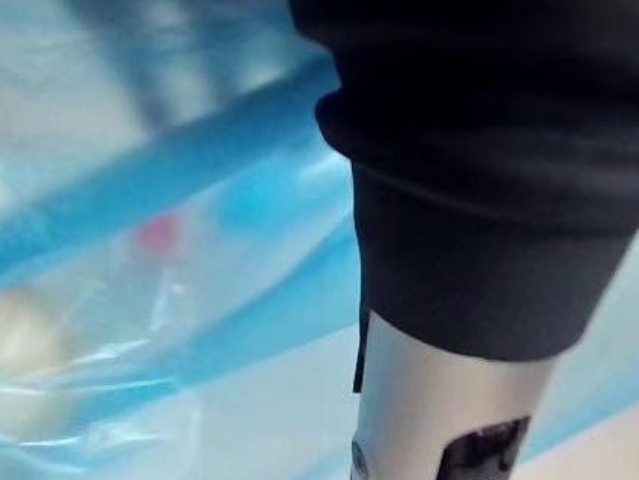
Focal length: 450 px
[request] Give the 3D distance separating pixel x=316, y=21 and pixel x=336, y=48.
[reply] 7 mm
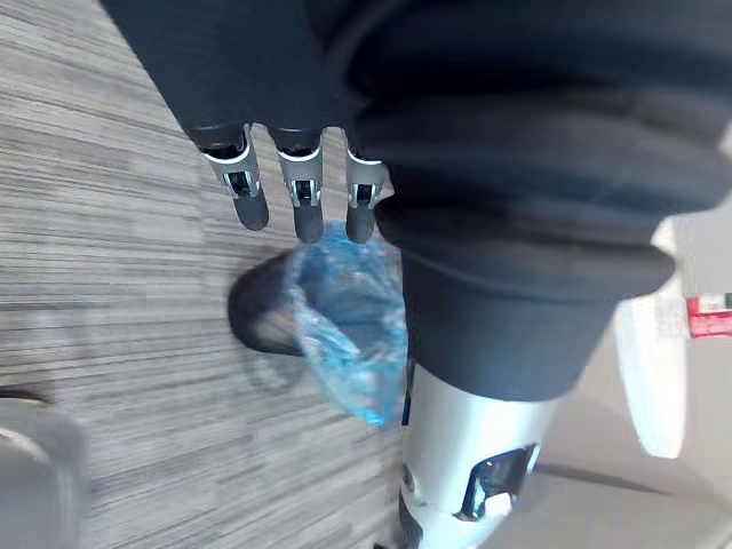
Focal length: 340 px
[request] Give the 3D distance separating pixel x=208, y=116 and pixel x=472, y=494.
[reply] 108 mm
